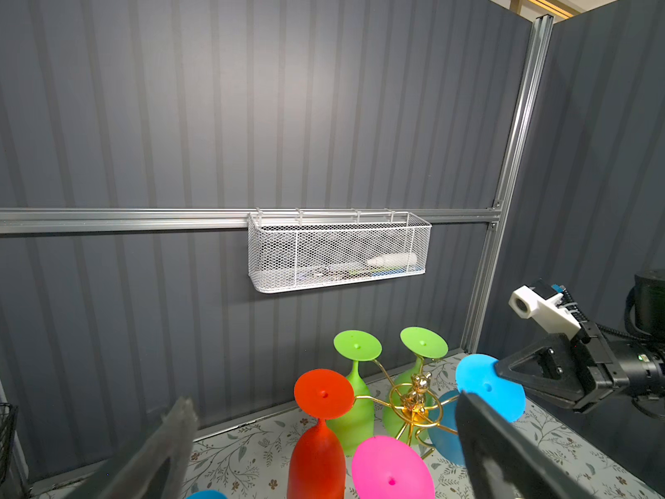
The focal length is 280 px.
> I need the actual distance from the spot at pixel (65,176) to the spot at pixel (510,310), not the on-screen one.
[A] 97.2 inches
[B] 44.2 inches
[B]
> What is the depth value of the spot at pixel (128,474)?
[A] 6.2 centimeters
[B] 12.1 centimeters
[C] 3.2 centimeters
[A]
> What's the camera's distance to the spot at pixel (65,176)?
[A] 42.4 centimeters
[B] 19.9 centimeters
[A]
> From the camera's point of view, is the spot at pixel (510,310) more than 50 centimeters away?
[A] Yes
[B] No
[A]
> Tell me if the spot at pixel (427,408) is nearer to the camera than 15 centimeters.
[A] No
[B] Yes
[A]
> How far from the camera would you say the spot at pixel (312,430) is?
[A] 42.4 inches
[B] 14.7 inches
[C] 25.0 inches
[B]
